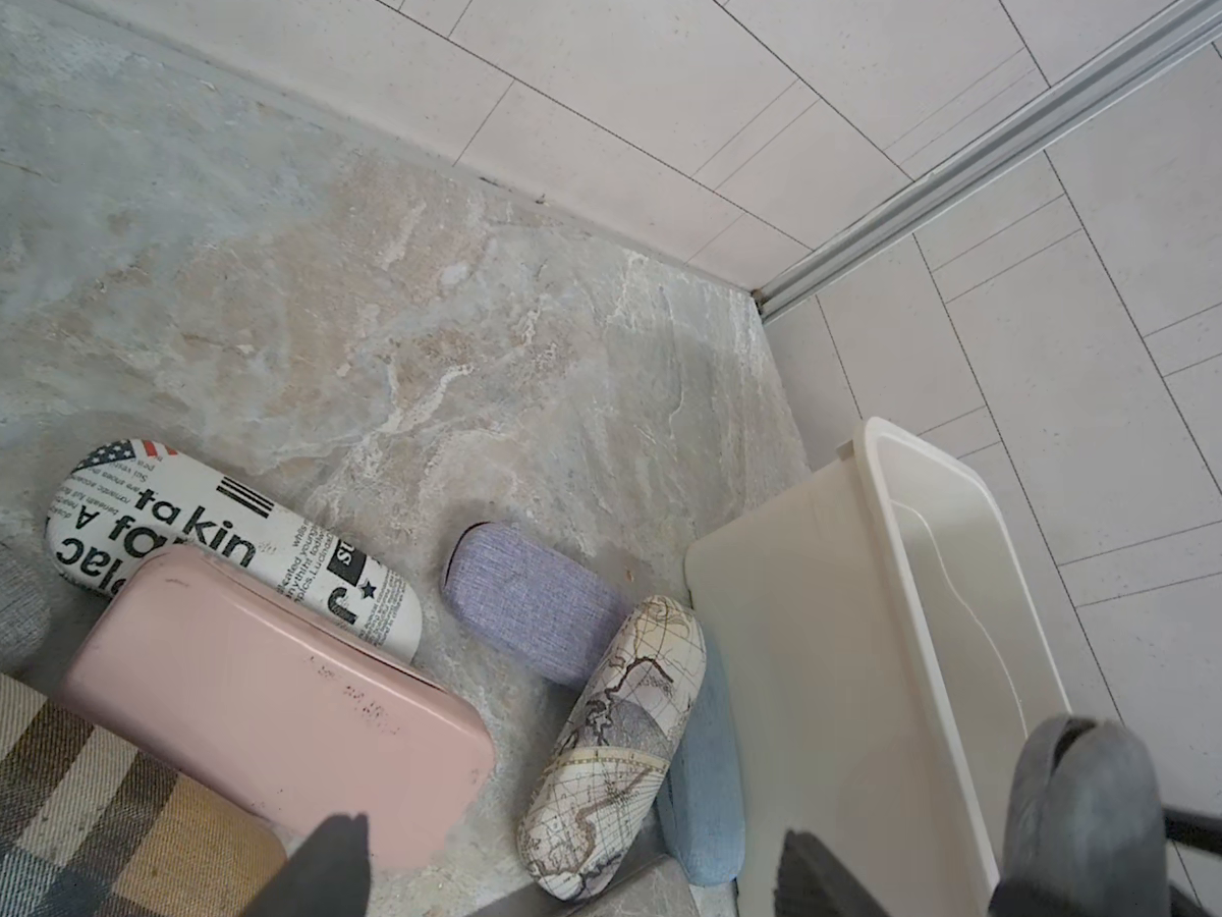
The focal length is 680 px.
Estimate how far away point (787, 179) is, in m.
0.659
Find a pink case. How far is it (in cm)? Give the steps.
Location: (216, 675)
Edges: (106, 611), (460, 814)
Apparent size = sqrt((460 - 106)**2 + (814 - 611)**2) = 408 px
Physical size ~ 15.9 cm
Depth = focal length * physical size / apparent size = 680 * 15.9 / 408 = 26.5 cm
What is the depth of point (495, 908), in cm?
33.5
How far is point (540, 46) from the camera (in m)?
0.475
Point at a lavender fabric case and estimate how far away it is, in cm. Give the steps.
Location: (521, 593)
Edges: (501, 650), (557, 553)
Apparent size = sqrt((557 - 501)**2 + (650 - 553)**2) = 112 px
Physical size ~ 5.9 cm
Depth = focal length * physical size / apparent size = 680 * 5.9 / 112 = 35.8 cm
